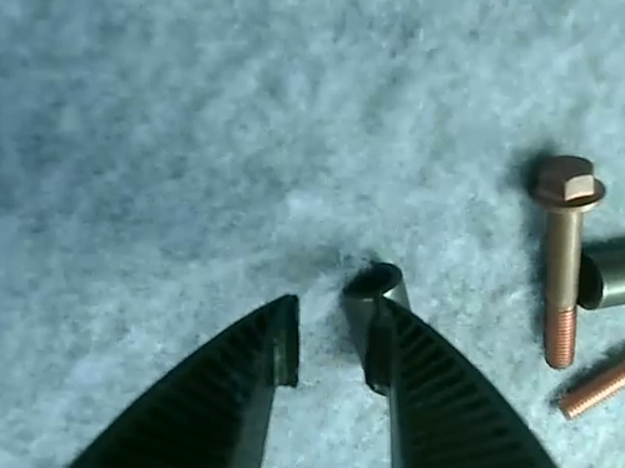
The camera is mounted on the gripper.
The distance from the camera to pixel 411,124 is 14.6 centimetres.
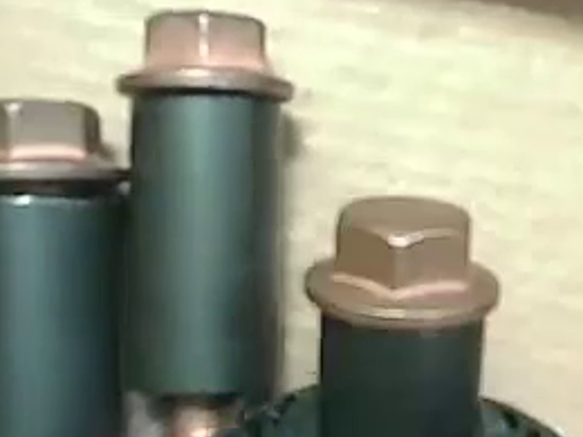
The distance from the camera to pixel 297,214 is 14.3 centimetres.
